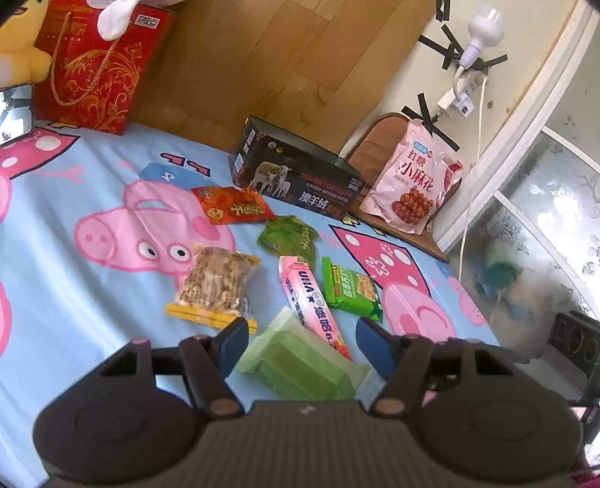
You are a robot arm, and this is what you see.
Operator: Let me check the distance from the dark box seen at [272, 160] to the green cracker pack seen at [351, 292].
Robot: 21 cm.
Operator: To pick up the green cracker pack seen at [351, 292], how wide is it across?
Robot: 7 cm.
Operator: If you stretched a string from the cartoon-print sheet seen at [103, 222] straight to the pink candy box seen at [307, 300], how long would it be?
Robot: 20 cm.
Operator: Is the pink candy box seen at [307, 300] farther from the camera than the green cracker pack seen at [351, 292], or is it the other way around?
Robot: The green cracker pack.
